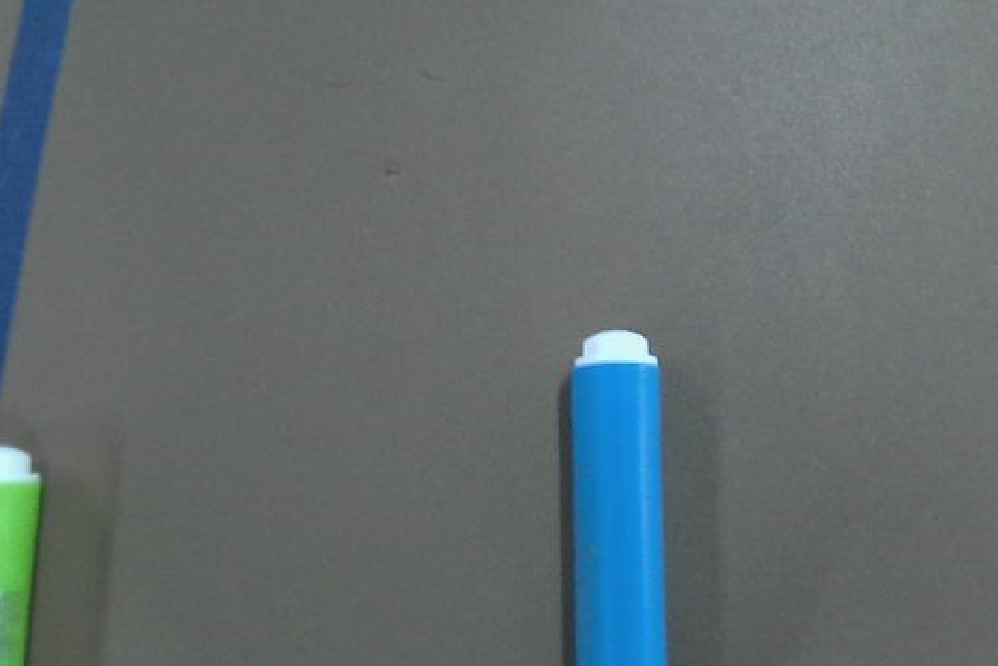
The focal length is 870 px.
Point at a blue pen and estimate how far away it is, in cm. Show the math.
Position in the image: (616, 376)
Endpoints: (574, 563), (662, 561)
Span in the image = sqrt((662 - 574)^2 + (563 - 561)^2) = 88 px
Real span: about 1.5 cm
Distance = focal length * real span / span in the image = 870 * 1.5 / 88 = 14.8 cm
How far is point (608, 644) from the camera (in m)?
0.14
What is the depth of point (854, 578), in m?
0.16
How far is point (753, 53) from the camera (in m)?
0.17
